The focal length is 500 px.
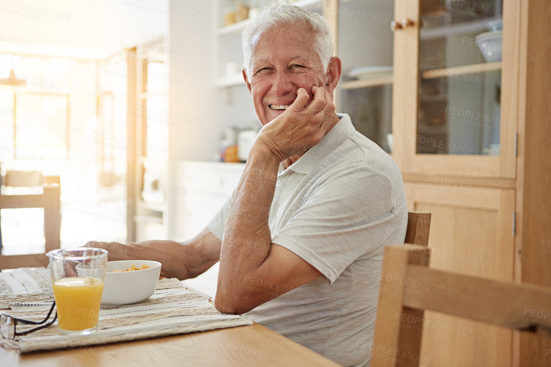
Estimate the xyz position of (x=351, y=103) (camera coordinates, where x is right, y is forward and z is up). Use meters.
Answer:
(0.35, 2.28, 0.37)

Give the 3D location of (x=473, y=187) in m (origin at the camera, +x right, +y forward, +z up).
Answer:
(0.69, 1.73, -0.02)

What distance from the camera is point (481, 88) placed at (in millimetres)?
1738

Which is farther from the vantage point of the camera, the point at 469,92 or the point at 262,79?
the point at 469,92

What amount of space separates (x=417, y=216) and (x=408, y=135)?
1078 mm

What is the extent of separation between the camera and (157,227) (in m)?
4.14

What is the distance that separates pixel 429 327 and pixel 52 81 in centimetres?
667

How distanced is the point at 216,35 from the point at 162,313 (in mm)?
3161

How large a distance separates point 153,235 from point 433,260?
2.89 meters

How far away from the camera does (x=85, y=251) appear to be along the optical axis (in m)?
0.73

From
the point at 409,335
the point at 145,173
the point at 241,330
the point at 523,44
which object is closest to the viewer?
the point at 409,335

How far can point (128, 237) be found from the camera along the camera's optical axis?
470 centimetres

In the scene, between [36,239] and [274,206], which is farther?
[36,239]

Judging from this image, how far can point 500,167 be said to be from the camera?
1635mm

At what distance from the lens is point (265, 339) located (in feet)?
2.26

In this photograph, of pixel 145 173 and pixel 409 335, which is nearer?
pixel 409 335

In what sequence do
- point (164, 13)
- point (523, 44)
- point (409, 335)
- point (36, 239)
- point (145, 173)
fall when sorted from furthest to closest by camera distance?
1. point (36, 239)
2. point (145, 173)
3. point (164, 13)
4. point (523, 44)
5. point (409, 335)

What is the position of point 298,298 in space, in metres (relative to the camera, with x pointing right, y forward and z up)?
(0.04, 0.96, -0.22)

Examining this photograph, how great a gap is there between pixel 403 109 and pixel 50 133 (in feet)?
20.8

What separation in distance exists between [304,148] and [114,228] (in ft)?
15.6

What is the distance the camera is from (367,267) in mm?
967

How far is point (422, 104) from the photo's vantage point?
6.30ft

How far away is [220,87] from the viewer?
380 centimetres
